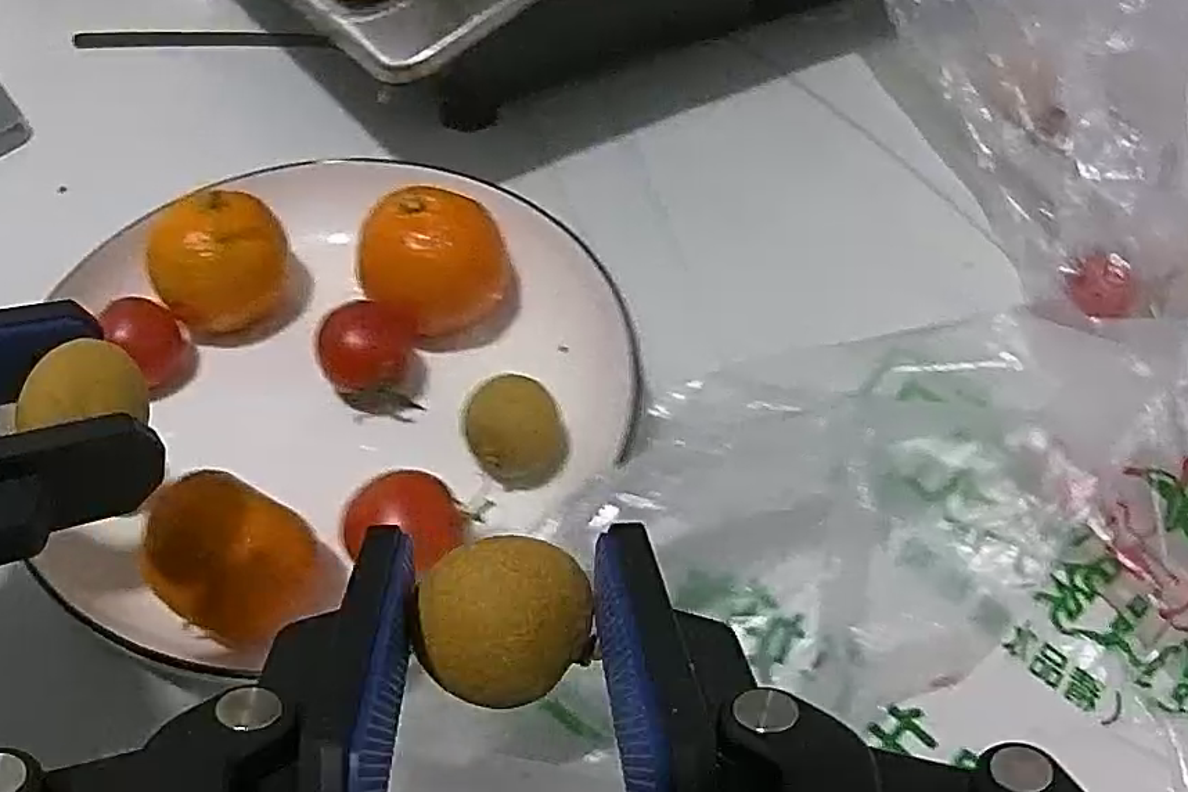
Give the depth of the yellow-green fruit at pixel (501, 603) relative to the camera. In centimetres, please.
10.8 centimetres
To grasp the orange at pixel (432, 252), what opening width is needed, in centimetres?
4.5 centimetres
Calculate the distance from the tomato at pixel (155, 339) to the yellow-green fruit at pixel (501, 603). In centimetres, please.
16.3 centimetres
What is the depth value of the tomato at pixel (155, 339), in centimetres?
23.2 centimetres
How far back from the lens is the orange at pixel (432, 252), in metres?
0.234 metres
